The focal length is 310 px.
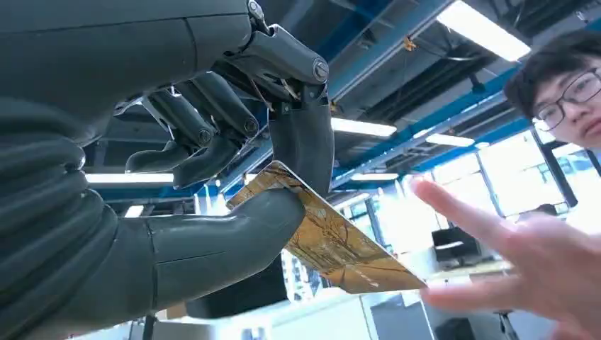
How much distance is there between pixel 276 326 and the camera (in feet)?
1.423

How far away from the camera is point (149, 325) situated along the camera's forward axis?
104.9 centimetres
